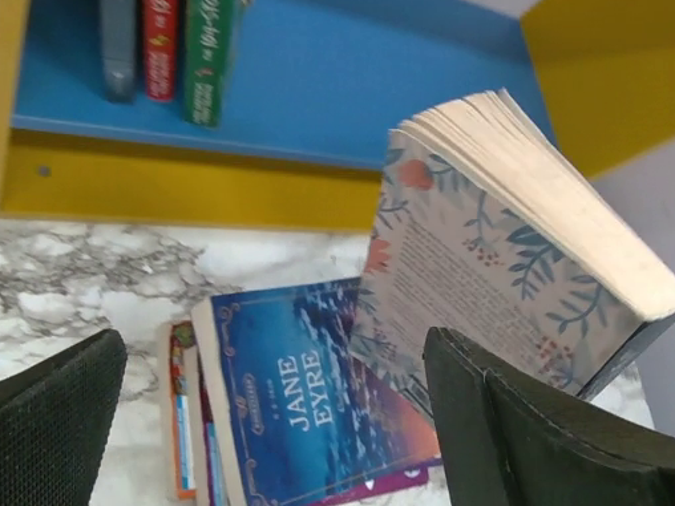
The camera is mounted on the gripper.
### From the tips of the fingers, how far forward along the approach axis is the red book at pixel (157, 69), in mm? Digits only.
220

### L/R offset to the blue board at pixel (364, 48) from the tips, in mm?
63 to the right

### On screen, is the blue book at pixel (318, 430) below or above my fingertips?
below

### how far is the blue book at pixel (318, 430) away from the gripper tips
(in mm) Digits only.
261

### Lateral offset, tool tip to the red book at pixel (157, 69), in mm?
74 to the left

